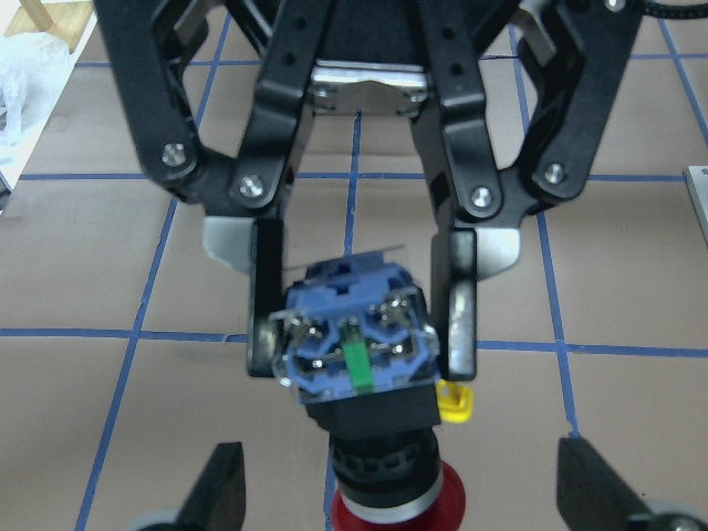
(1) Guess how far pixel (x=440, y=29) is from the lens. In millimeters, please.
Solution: 128 millimeters
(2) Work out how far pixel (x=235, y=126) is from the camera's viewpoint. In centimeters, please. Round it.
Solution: 76 centimeters
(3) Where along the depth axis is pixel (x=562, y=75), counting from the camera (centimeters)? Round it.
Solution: 14 centimeters
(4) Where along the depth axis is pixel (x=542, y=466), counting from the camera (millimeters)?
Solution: 498 millimeters
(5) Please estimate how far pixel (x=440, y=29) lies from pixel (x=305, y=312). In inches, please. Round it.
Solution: 3 inches
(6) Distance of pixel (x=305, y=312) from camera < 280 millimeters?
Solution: yes
